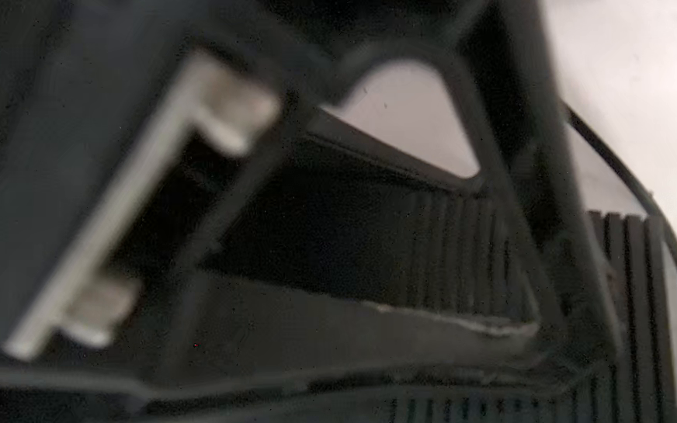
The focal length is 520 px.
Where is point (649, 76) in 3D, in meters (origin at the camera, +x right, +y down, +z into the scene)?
(0.093, -0.039, 0.147)

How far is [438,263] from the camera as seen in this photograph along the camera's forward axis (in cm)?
9.4

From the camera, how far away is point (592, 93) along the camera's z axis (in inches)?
5.70

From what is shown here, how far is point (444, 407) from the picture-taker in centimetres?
8.1

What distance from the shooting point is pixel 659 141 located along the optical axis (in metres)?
0.136

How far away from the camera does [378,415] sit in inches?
3.23

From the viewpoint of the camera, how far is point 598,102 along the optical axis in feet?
0.470

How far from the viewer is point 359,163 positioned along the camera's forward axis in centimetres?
10.9

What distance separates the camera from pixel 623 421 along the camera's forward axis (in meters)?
0.075

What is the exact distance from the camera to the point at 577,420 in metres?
0.076
